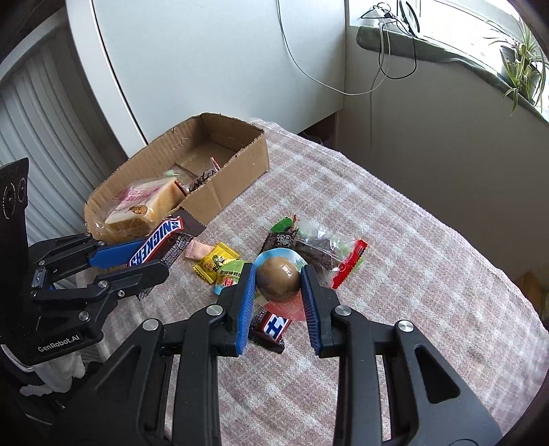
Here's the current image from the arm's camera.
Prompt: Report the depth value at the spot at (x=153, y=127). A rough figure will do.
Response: 0.29 m

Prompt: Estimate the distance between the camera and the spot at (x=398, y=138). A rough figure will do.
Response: 0.55 m

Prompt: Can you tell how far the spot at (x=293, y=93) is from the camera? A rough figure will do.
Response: 0.47 m

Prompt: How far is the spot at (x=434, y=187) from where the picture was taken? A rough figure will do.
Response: 0.53 m

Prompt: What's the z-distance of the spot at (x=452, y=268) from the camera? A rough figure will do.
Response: 0.18 m

